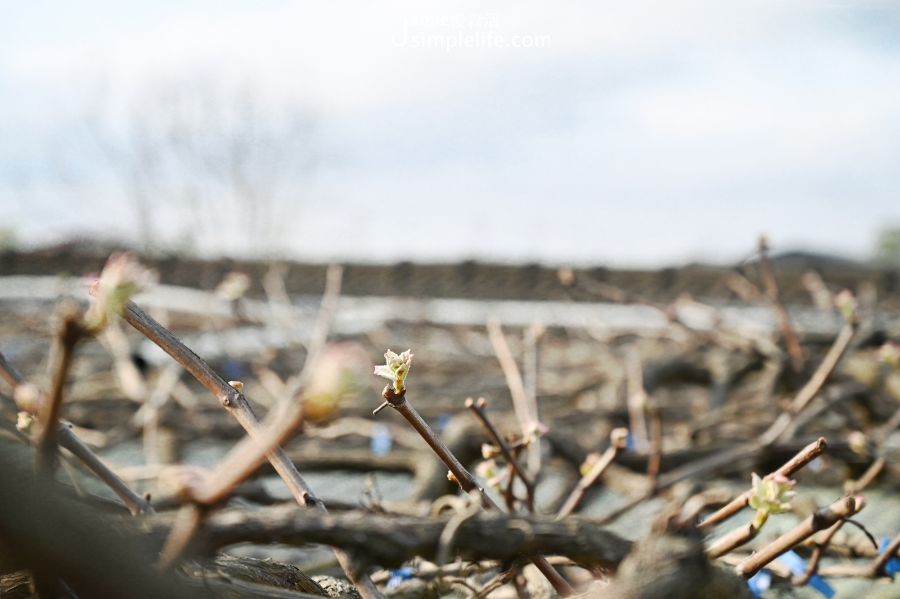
How far is the blue ribbon tag located at (801, 568) from me, looking through this camera in centimetres? A rough figure will do. Just the number.
59
